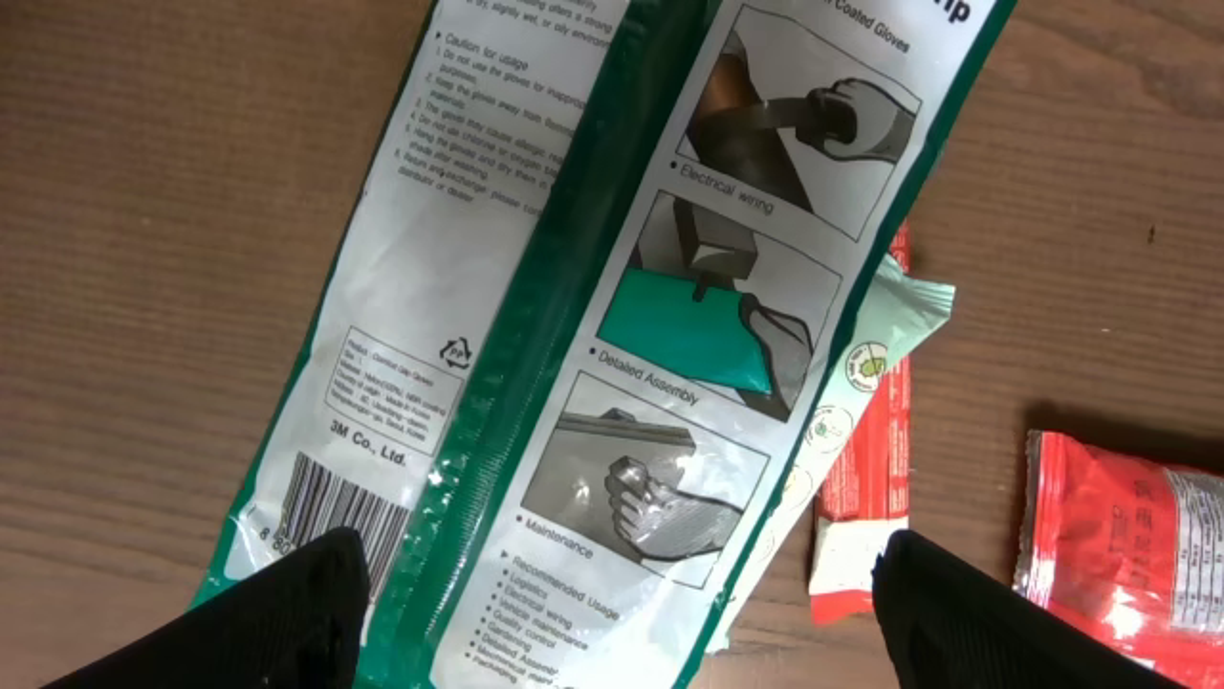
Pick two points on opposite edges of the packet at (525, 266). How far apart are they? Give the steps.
True span ≈ 12.7 cm
Edges: (364, 190), (812, 403)
Span in pixels = √((812 - 364)² + (403 - 190)²) = 496 px
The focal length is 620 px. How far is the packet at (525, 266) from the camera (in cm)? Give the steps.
Depth = focal length · true span / span in pixels = 620 · 12.7 / 496 = 15.9 cm
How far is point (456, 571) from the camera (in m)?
0.161
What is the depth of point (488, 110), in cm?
15.3
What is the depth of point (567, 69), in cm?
14.8
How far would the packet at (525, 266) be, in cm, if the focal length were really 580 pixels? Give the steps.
Depth = focal length · true span / span in pixels = 580 · 12.7 / 496 = 14.9 cm
